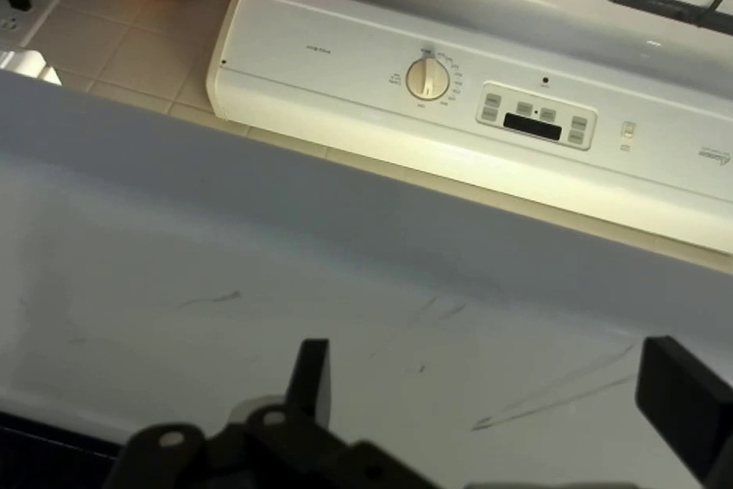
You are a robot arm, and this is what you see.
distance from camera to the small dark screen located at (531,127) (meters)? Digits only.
0.725

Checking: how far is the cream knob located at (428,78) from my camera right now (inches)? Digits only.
28.5

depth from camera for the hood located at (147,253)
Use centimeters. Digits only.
20.1

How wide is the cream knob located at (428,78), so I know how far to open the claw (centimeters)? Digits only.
5.7

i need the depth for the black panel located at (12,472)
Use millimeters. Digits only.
282

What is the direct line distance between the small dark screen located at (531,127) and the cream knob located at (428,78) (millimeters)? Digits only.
142

